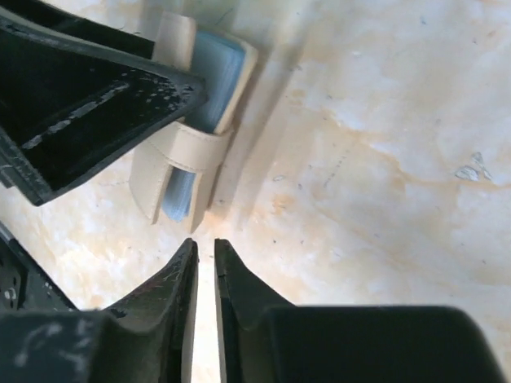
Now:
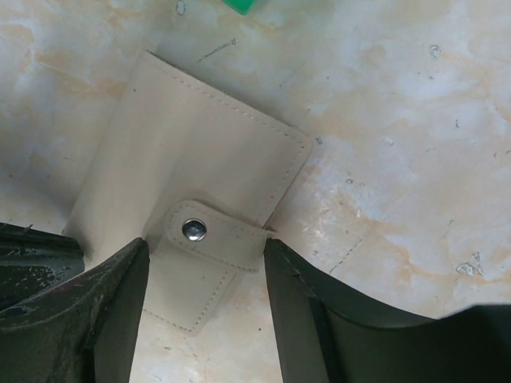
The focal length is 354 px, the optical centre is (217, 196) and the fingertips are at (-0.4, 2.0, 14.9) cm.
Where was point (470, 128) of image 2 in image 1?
[439, 20]
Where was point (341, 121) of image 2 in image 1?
[314, 48]
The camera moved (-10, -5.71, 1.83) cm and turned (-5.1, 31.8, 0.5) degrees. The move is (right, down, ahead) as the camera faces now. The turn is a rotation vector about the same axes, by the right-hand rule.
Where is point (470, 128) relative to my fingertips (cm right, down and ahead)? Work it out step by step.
Same point in image 1: (439, 20)
Lens distortion: small
With the camera's turn undone = (439, 20) rotated by (5.1, -31.8, -0.5) degrees = (221, 9)
Parallax in x = 221 - 470 = -249 px
Pixels from centre = 221 - 217 = 4 px
Depth = (focal length * move right - pixels from centre * move ahead) / parallax = (354 * (-10) - 4 * 1.83) / (-249) = (-3540 - 7.32) / (-249) = -3547.32 / (-249) = 14.2 cm
Right of the camera ~ 10.3 cm
Down from the camera ~ -2.8 cm
From the fingertips = (right, down, depth) - fingertips = (10.3, -2.8, 14.2) - (-0.4, 2.0, 14.9) = (10.7, -4.8, -0.7) cm
Between the fingers? no
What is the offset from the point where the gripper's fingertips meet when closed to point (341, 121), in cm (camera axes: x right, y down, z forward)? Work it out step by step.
Same point in image 1: (314, 48)
Lens distortion: small
With the camera's turn undone = (314, 48) rotated by (5.1, -31.8, -0.5) degrees = (110, 8)
Parallax in x = 110 - 341 = -231 px
Pixels from centre = 110 - 217 = -107 px
Depth = (focal length * move right - pixels from centre * move ahead) / parallax = (354 * (-10) - (-107) * 1.83) / (-231) = (-3540 - (-195.81)) / (-231) = -3344.19 / (-231) = 14.5 cm
Right of the camera = (x - centre x) * depth / focal length = (341 - 217) * 14.5 / 354 = 5.1 cm
Down from the camera = (y - centre y) * depth / focal length = (121 - 196) * 14.5 / 354 = -3.1 cm
From the fingertips = (right, down, depth) - fingertips = (5.1, -3.1, 14.5) - (-0.4, 2.0, 14.9) = (5.5, -5.1, -0.4) cm
Between the fingers? no
